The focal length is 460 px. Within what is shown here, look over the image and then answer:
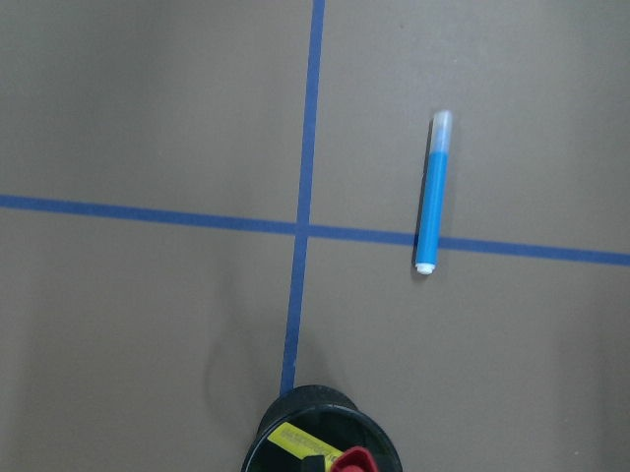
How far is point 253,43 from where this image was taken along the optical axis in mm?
391

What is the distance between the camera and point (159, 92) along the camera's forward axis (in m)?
0.379

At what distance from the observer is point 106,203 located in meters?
0.361

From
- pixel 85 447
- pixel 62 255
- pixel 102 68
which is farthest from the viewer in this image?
pixel 102 68

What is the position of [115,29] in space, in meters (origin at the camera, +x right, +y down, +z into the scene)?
(-0.169, -0.177, 0.386)

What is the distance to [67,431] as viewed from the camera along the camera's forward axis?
0.330m

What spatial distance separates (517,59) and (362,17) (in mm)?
141

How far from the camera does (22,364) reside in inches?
13.25

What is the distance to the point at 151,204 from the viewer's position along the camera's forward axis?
14.27 inches

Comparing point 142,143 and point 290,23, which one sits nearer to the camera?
point 142,143

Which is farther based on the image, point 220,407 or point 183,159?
point 183,159

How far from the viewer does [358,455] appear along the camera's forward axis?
0.170 m

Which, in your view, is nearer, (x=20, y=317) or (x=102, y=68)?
(x=20, y=317)

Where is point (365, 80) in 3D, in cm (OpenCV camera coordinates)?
(4.3, -13.5, 39.1)

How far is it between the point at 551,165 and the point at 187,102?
1.019 feet

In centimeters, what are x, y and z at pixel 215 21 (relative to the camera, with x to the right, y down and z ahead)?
(-8.6, -18.7, 39.2)

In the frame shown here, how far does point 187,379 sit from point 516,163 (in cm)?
31.7

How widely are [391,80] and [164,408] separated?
32.0 cm

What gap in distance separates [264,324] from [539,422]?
0.225 metres

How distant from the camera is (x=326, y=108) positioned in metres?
0.385

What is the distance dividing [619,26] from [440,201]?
0.247 meters

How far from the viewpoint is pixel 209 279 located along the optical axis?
1.164ft

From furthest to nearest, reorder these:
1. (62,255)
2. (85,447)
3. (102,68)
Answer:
1. (102,68)
2. (62,255)
3. (85,447)
